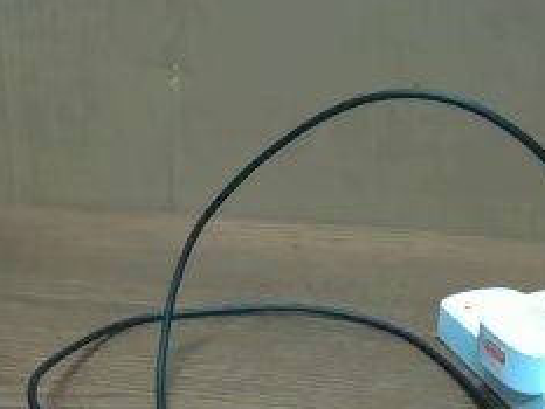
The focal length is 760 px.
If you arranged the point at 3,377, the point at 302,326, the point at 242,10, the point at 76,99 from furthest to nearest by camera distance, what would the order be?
the point at 76,99
the point at 242,10
the point at 302,326
the point at 3,377

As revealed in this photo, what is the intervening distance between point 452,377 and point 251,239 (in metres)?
0.219

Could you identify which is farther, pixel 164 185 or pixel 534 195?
pixel 164 185

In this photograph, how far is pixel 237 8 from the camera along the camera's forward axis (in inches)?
23.12

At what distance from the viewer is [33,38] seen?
618 millimetres

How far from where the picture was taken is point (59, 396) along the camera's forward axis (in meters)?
0.411

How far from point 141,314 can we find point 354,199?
216mm

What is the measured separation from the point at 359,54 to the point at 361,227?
13.9 centimetres

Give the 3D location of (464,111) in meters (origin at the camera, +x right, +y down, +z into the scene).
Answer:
(0.147, -0.071, 0.590)

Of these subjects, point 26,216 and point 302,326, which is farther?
point 26,216

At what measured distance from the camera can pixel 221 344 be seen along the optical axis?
0.461 meters

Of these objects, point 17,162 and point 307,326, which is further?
point 17,162

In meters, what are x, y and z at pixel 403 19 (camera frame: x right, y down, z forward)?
(0.097, -0.136, 0.573)

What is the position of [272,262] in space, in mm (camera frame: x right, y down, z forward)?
(0, 44, 564)

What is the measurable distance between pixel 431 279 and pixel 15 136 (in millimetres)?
369

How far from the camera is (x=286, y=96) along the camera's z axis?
605 millimetres

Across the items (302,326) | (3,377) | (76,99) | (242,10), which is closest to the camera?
(3,377)

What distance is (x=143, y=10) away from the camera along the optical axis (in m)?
0.598

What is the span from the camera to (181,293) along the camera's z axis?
1.706 ft

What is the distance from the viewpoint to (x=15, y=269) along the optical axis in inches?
21.63

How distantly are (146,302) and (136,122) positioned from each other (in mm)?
183

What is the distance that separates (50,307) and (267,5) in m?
0.275

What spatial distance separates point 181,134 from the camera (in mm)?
628
